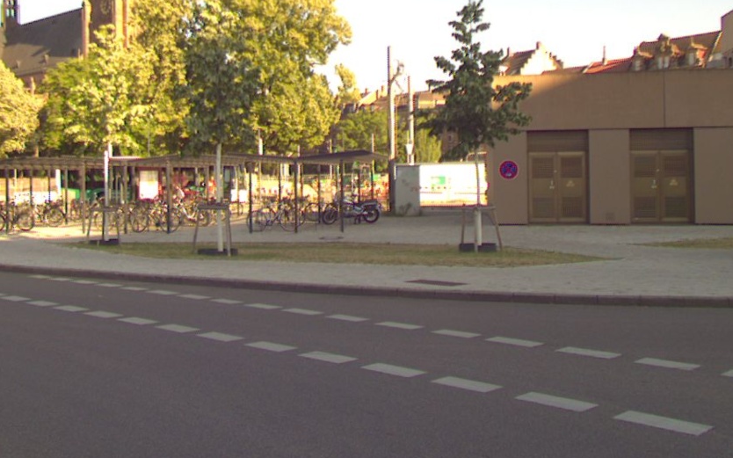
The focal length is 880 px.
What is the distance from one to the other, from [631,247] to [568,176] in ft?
19.8

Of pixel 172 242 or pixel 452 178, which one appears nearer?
pixel 172 242

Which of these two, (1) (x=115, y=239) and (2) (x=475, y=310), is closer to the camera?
(2) (x=475, y=310)

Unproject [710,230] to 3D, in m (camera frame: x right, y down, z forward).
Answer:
(9.59, 0.00, 25.58)

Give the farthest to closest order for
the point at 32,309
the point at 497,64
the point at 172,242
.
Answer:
the point at 172,242
the point at 497,64
the point at 32,309

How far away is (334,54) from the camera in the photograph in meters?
72.8

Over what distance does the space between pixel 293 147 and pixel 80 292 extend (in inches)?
2517

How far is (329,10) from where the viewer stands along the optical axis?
2764 inches

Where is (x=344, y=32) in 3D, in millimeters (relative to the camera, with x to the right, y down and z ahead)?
(-1801, -15859, 71719)

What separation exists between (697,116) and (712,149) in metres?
1.04

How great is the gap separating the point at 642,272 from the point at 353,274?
486 cm

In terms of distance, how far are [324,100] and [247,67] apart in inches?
2165

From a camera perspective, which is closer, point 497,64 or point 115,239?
point 497,64

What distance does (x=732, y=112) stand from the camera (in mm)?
26597

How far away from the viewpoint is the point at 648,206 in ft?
89.8

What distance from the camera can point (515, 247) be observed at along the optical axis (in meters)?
23.0

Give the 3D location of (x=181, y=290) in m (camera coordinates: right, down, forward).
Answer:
(-2.73, 0.87, 12.78)

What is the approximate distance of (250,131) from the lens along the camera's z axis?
19887mm

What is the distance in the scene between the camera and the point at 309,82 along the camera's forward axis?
247 ft

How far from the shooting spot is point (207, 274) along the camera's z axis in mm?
14362

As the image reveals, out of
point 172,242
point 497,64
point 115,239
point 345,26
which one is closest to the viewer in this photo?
point 497,64

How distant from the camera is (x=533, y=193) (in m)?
27.7

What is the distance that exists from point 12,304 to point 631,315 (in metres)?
7.49
